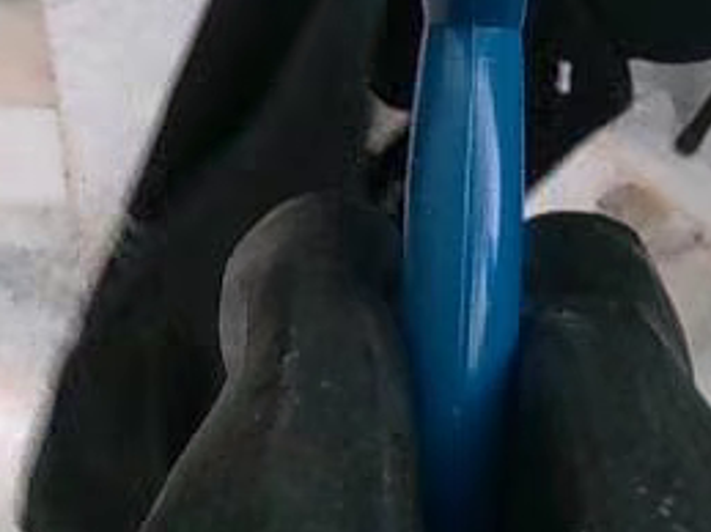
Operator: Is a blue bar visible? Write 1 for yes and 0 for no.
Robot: 1
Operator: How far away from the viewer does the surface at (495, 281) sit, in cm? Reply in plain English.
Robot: The distance between the lens and the surface at (495, 281) is 7.7 cm.
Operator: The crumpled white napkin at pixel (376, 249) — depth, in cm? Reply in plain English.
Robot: I can't answer that: there isn't a crumpled white napkin in the photo.
